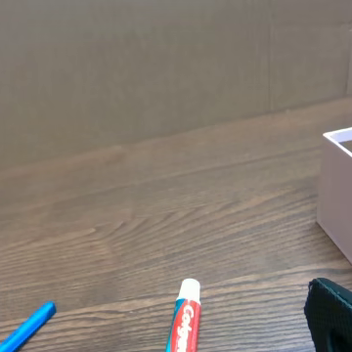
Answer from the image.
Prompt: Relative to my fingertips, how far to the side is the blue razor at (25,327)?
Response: 11.3 centimetres to the left

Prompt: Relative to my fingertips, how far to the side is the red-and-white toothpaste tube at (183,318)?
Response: 2.4 centimetres to the right

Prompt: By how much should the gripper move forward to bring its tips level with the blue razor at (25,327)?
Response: 12.1 centimetres

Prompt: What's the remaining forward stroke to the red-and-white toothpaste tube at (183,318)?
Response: 10.4 centimetres

